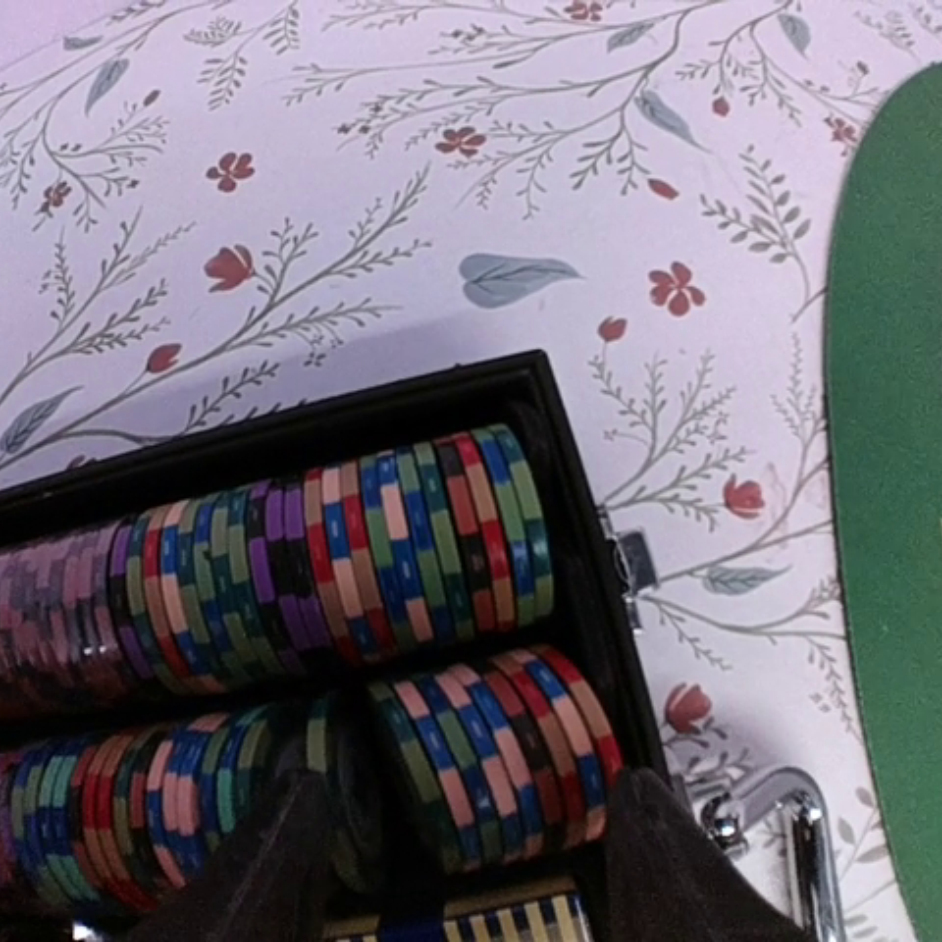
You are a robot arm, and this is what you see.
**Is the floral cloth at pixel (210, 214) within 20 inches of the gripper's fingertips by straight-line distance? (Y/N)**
Y

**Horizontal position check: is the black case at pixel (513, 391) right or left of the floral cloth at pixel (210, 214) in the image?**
Right

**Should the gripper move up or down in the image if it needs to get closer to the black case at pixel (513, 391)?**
Up

